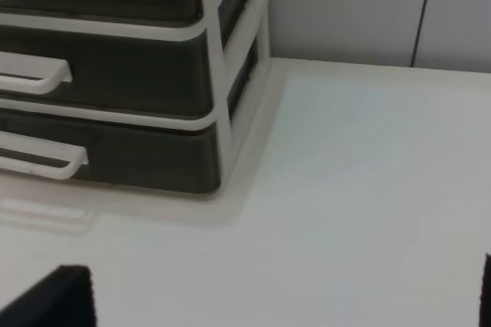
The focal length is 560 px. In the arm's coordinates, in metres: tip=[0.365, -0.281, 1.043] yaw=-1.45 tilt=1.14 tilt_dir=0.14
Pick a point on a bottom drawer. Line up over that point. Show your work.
Bottom drawer: at (52, 147)
Going straight down, the gripper lands: below the picture
Error right in the picture ≈ -0.194 m
Error up in the picture ≈ 0.283 m
Picture right, in the arm's axes = (cos(yaw), sin(yaw)) = (cos(-1.45), sin(-1.45)) = (0.121, -0.993)
Picture up, in the arm's axes = (-sin(yaw), cos(yaw)) = (0.993, 0.121)
Move = error right × picture right + error up × picture up = -0.194 × (0.121, -0.993) + 0.283 × (0.993, 0.121) = (0.258, 0.227) m
Target = tip + move = (0.365, -0.281) + (0.258, 0.227) = (0.623, -0.054) m
Length of the move = √(0.258² + 0.227²) = 0.344 m
Lined up to begin with (within 0.02 m)? 0.344 ≥ 0.02, so no
